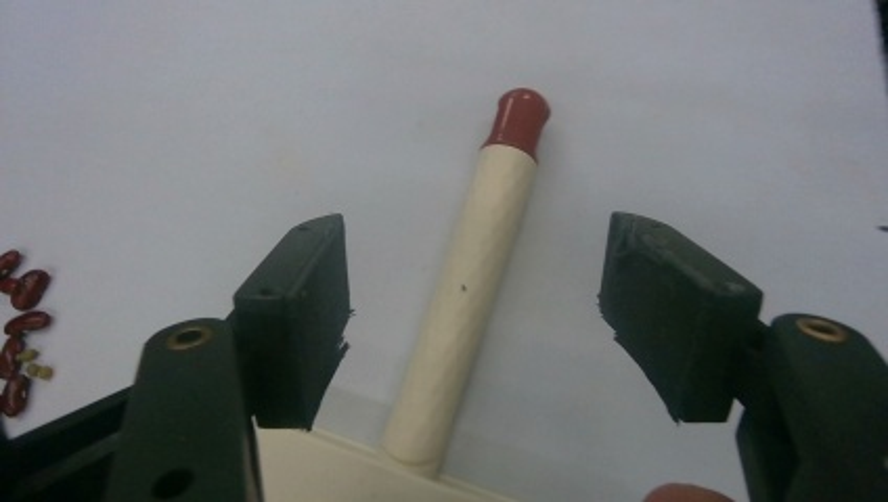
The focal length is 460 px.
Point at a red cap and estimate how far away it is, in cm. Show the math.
Position in the image: (516, 118)
Edges: (496, 114), (542, 129)
Size in the image = √((542 − 496)² + (129 − 114)²) = 48 px
Physical size ≈ 2.0 cm
Distance from the camera = focal length × physical size / size in the image = 460 × 2.0 / 48 = 19.2 cm
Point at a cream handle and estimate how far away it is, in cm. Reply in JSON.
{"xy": [472, 283], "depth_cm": 16.7}
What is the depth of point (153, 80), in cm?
22.9
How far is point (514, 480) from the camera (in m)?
0.154
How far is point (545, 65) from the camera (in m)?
0.217
